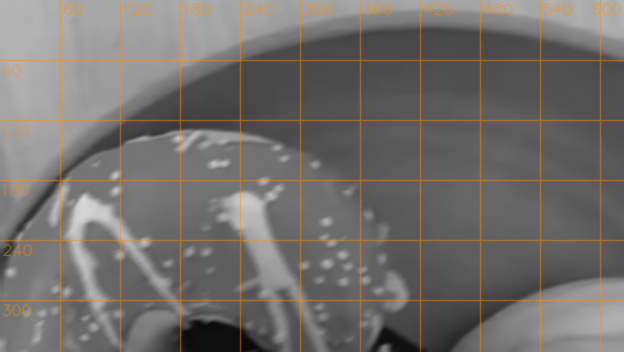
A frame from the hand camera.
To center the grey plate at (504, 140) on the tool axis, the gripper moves 0.041 m to the right and 0.037 m up.
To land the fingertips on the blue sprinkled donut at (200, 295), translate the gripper 0.020 m to the left, 0.018 m up and 0.023 m back.
